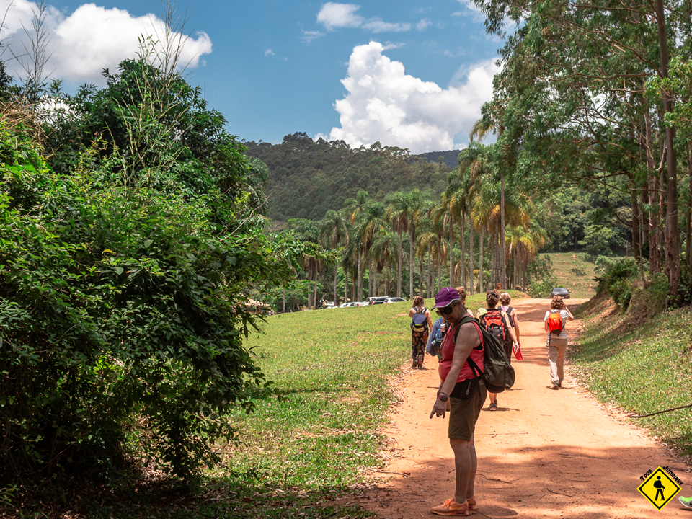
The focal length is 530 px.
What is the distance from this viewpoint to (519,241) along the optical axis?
5609 centimetres

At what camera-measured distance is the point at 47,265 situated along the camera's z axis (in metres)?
3.99

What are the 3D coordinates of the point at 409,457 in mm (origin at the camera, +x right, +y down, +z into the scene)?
(842, 2641, 7051)

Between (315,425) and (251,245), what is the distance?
15.0 ft

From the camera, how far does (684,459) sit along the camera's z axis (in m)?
6.37

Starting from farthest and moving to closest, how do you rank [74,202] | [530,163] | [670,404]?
[530,163]
[670,404]
[74,202]

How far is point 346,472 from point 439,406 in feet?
7.52

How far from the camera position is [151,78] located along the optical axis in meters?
7.40

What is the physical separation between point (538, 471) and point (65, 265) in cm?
543

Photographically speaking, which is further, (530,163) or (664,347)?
(530,163)

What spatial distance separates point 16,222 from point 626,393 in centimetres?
1004

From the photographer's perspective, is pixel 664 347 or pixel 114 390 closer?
pixel 114 390

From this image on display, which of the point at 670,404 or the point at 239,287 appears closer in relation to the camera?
the point at 239,287

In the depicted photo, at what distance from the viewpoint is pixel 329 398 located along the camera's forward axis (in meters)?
10.9

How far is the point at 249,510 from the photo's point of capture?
532 centimetres

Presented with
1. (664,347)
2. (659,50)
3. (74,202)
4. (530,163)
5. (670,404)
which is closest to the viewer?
(74,202)

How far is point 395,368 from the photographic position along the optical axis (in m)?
14.2

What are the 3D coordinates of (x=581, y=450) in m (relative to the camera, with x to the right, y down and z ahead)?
(3.09, 2.50, 6.93)

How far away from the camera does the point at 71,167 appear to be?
9.41m

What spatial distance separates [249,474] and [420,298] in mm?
7095

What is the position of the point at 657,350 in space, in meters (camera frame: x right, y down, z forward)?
(7.21, 2.11, 12.22)

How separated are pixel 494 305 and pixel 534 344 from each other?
9.78 m

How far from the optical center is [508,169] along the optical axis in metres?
23.1
